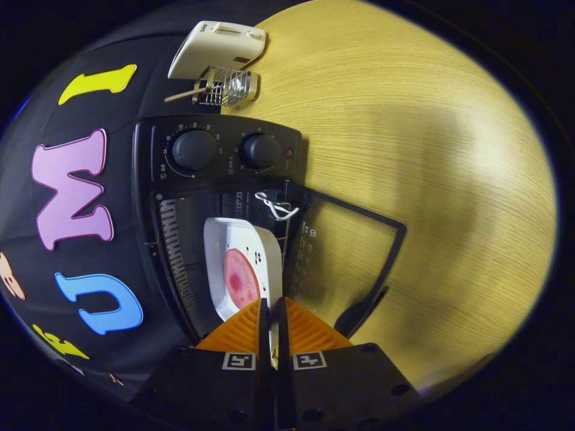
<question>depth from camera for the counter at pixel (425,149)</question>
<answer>About 143 millimeters</answer>
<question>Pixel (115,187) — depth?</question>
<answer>About 380 millimeters</answer>
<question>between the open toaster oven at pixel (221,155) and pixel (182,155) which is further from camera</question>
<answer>The open toaster oven at pixel (221,155)</answer>
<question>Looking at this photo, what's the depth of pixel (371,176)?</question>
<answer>About 192 millimeters</answer>
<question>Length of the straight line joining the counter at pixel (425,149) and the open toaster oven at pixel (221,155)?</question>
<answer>About 197 millimeters</answer>
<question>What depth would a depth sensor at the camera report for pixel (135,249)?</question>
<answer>About 449 millimeters</answer>
